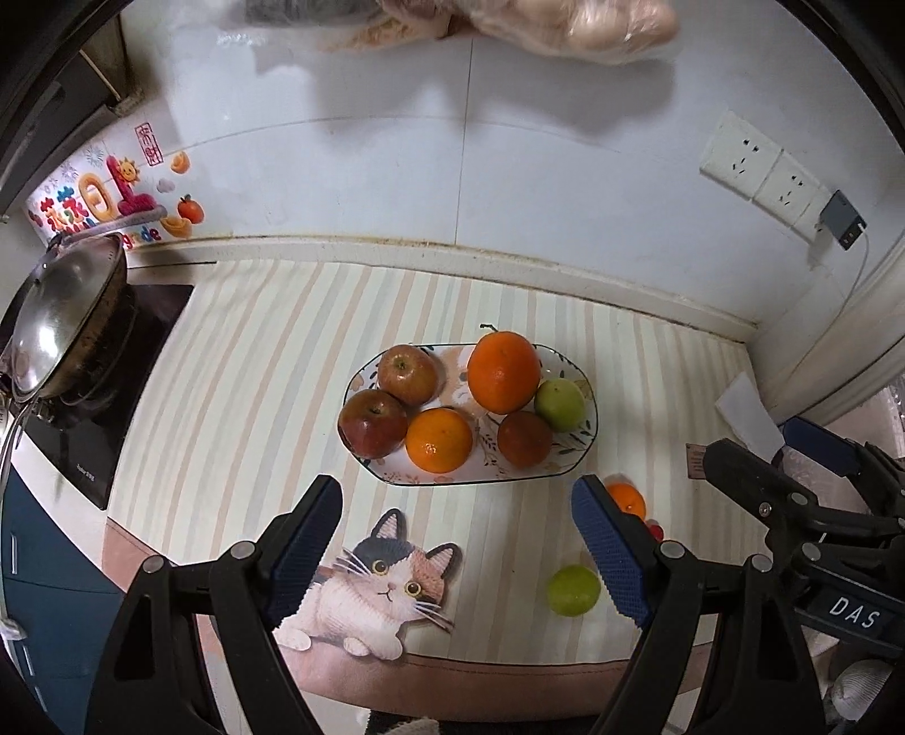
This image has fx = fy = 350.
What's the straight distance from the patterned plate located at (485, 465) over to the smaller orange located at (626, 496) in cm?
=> 15.2
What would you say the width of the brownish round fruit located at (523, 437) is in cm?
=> 5.7
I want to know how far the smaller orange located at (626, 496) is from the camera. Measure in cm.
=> 30.9
